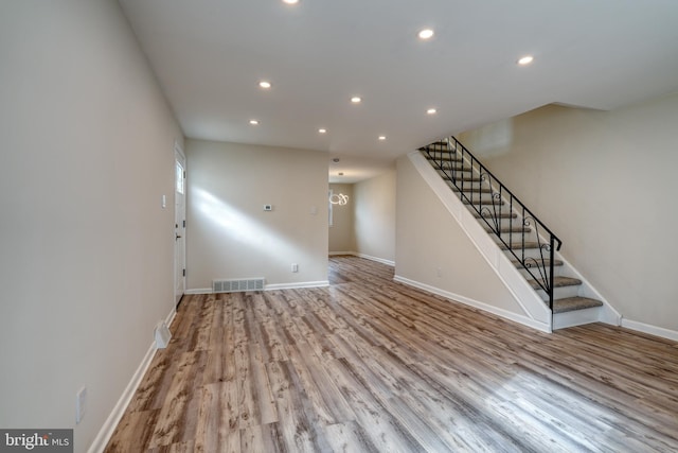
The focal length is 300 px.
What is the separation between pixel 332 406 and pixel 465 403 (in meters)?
0.90

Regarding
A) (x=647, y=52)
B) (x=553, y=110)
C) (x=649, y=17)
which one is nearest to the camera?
(x=649, y=17)

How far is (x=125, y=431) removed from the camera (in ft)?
5.67

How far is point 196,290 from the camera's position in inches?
193

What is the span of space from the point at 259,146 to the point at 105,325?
4.06 meters

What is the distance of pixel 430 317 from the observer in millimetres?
3820

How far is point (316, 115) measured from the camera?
372 centimetres

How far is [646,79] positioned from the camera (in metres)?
2.77

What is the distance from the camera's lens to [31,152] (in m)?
1.07

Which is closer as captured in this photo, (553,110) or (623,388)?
(623,388)

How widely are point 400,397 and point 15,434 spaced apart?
1.93 meters

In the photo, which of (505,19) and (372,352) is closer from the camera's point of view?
(505,19)

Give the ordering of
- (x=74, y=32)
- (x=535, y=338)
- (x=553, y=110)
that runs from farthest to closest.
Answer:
1. (x=553, y=110)
2. (x=535, y=338)
3. (x=74, y=32)

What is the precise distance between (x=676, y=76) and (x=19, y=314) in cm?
480

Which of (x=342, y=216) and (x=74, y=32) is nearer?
(x=74, y=32)

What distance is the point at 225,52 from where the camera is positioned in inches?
94.0

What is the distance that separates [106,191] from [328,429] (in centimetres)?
188

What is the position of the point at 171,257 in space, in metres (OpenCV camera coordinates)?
(-2.02, 0.37, 3.60)

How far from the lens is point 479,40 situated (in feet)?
7.20

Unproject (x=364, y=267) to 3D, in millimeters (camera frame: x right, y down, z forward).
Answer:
(669, 1065, 7695)

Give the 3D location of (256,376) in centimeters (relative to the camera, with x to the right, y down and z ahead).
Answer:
(-65, 118, 237)

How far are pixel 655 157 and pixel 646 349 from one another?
6.62 feet

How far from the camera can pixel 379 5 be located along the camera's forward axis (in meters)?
1.85
